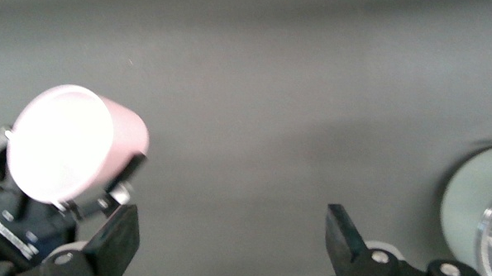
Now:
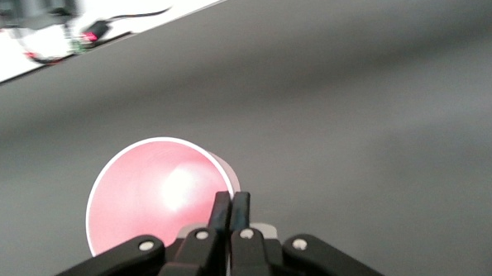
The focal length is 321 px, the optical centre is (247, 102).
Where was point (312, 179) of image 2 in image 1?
[285, 100]
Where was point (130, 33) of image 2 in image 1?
out of view
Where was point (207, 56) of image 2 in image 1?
out of view
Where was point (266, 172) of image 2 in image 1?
[245, 86]
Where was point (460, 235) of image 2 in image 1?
[396, 168]
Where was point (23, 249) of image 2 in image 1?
[10, 117]
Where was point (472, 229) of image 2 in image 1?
[407, 165]
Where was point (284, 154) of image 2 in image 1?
[264, 73]
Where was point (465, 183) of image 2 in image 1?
[412, 127]
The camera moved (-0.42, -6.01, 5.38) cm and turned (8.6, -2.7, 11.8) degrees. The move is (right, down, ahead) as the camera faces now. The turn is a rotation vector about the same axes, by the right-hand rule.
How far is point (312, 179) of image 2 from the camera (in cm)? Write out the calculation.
In image 1: (285, 100)
Lens distortion: small
Corrected for the turn = (285, 100) rotated by (-8.6, 2.7, -11.8) degrees = (305, 139)
Parallax in y = 139 - 179 = -40 px
Pixels from centre = 139 - 102 = 37 px
Depth = (focal length × move down - pixels from centre × move ahead) / parallax = (321 × (-6.01) - 37 × 5.38) / (-40) = (-1929.21 - 199.06) / (-40) = -2128.27 / (-40) = 53.2 cm
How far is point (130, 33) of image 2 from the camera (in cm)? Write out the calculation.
In image 1: out of view, so can't triangulate
Depth by eye ≈ 60.4 cm
